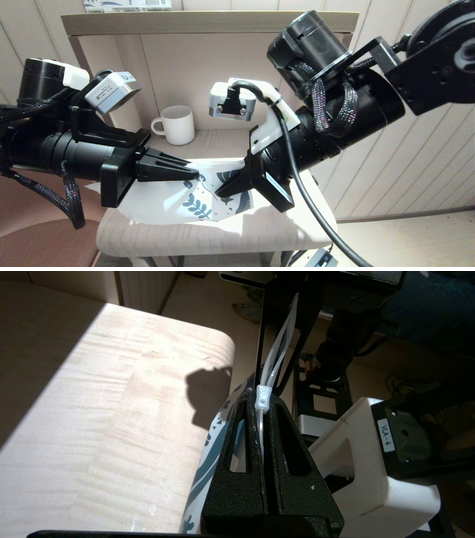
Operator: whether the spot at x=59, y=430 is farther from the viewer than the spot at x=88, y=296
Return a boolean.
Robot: false
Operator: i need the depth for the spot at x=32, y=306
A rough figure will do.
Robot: 34 cm
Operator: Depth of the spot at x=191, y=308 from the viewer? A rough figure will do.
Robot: 160 cm
